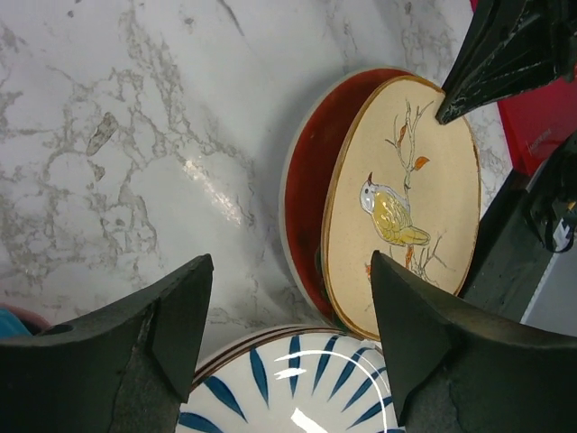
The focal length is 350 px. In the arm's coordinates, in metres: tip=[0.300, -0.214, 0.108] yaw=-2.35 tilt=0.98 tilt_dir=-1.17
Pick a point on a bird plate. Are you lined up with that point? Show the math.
Bird plate: at (403, 198)
Going straight down, the gripper lands at: (218, 245)
Offset right in the image ≈ 0.142 m
Offset up in the image ≈ 0.032 m
Image right, in the arm's axes = (cos(yaw), sin(yaw)) = (cos(-2.35), sin(-2.35)) = (-0.703, -0.711)
Image up, in the arm's axes = (-sin(yaw), cos(yaw)) = (0.711, -0.703)
Move = offset right * image right + offset up * image up = 0.142 * (-0.703, -0.711) + 0.032 * (0.711, -0.703) = (-0.077, -0.123) m
Goal = tip + move = (0.300, -0.214) + (-0.077, -0.123) = (0.223, -0.337) m
Distance to move = sqrt((-0.077)^2 + (-0.123)^2) = 0.145 m
Lined up (within 0.02 m)? 0.145 >= 0.02, so no
